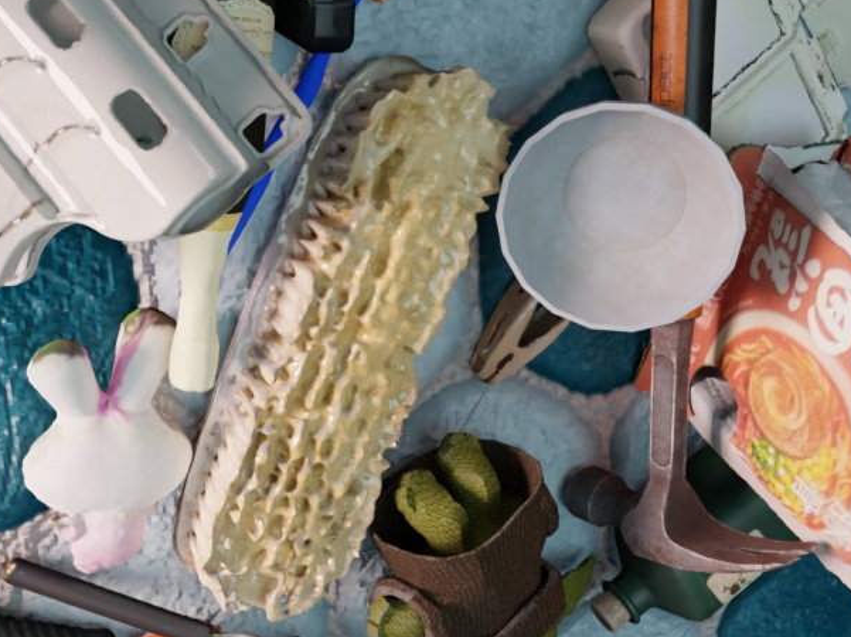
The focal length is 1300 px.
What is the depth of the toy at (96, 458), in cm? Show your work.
Edges: (128, 315), (127, 561)
Actual span across the line of sight ≈ 11.0 cm
Apparent span = √((128 − 127)² + (561 − 315)²) = 246 px
Distance from the camera = focal length × actual span ÷ apparent span = 1300 × 11.0 ÷ 246 = 58.1 cm
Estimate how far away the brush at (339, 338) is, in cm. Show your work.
Edges: (435, 70), (235, 609)
Actual span across the line of sight ≈ 26.6 cm
Apparent span = √((435 − 235)² + (609 − 70)²) = 575 px
Distance from the camera = focal length × actual span ÷ apparent span = 1300 × 26.6 ÷ 575 = 60.1 cm
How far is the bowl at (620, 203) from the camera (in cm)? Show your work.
Edges: (496, 219), (746, 220)
Actual span across the line of sight ≈ 11.2 cm
Apparent span = √((746 − 496)² + (220 − 219)²) = 250 px
Distance from the camera = focal length × actual span ÷ apparent span = 1300 × 11.2 ÷ 250 = 58.2 cm
